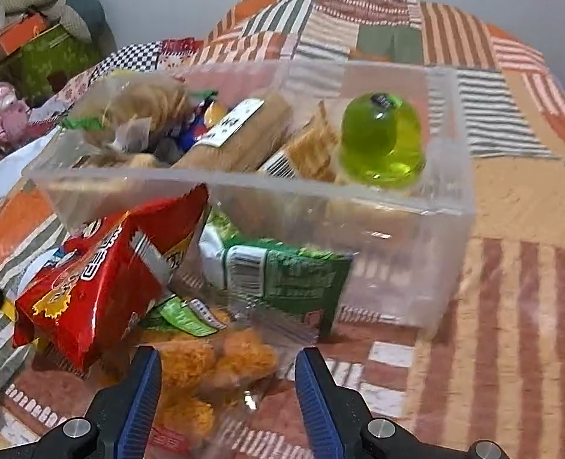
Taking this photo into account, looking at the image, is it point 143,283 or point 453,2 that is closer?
point 143,283

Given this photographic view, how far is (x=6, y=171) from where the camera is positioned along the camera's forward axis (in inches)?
25.15

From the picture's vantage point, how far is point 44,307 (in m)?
0.125

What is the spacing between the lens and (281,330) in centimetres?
15.5

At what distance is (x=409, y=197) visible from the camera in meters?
0.124

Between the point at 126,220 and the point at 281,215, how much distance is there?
0.201ft

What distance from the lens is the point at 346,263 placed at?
14.0 cm

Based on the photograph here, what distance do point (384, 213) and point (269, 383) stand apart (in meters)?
0.086

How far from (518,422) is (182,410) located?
14.2 centimetres

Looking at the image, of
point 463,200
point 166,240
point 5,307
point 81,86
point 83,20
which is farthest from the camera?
point 83,20

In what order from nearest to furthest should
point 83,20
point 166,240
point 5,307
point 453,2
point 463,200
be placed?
point 463,200, point 166,240, point 5,307, point 453,2, point 83,20

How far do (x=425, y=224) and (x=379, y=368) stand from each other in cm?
7.1

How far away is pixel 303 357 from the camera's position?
0.354 feet

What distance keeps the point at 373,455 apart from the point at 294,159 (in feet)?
0.525

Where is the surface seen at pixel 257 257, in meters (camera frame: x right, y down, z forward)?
(-0.010, 0.011, 0.142)

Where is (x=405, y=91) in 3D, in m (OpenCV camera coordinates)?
(0.089, -0.098, 0.241)

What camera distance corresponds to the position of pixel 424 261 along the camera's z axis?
137mm

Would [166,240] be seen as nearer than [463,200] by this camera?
No

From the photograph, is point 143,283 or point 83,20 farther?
point 83,20

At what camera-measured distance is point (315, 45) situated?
509mm

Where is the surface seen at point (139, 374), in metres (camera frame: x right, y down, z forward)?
(-0.039, 0.040, 0.092)

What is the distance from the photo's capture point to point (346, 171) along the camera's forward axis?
0.667 ft

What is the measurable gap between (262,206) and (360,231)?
4.0cm
